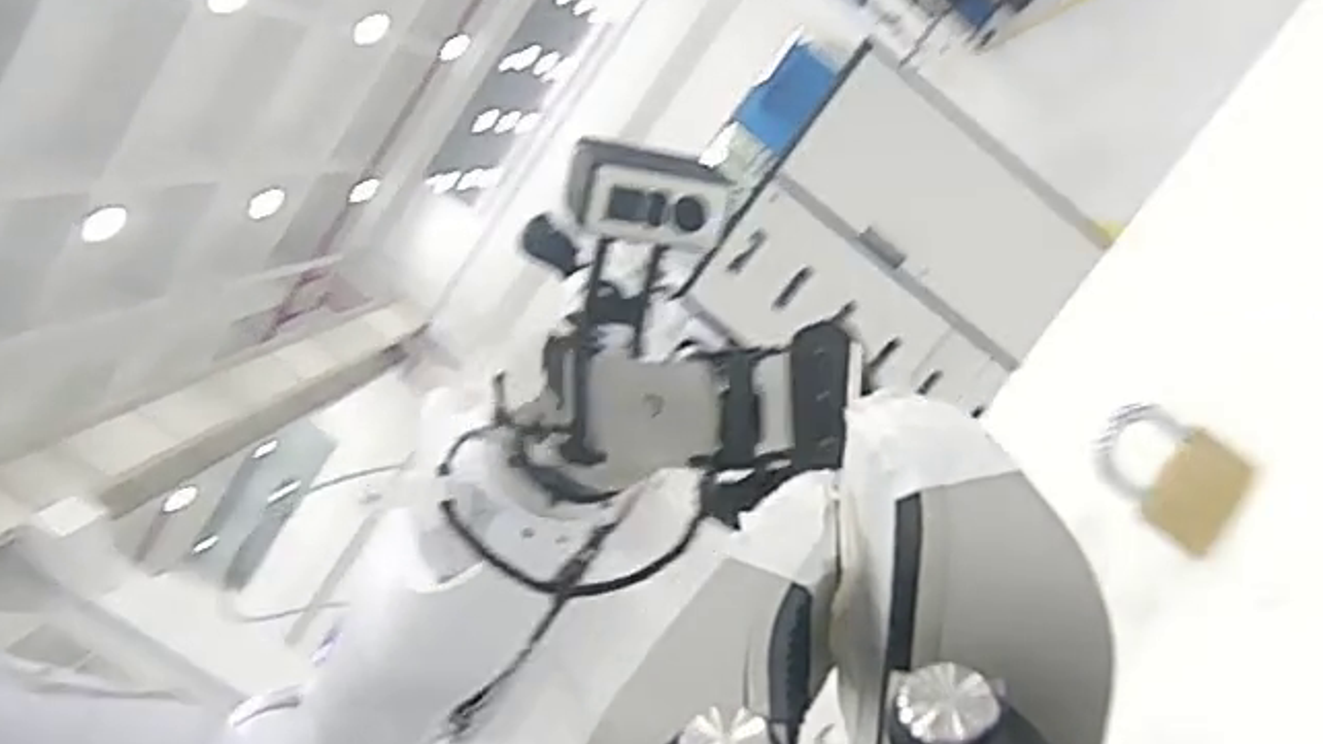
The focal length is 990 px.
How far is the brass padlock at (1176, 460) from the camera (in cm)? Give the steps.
True size ≈ 4.0 cm
Edges: (1142, 511), (1199, 428)
Size in pixels = sqrt((1199 - 1142)^2 + (511 - 428)^2) = 101 px
Depth = focal length * true size / size in pixels = 990 * 4.0 / 101 = 39.2 cm
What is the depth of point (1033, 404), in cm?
63.3
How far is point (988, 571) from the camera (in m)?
0.108
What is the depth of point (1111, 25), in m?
4.639
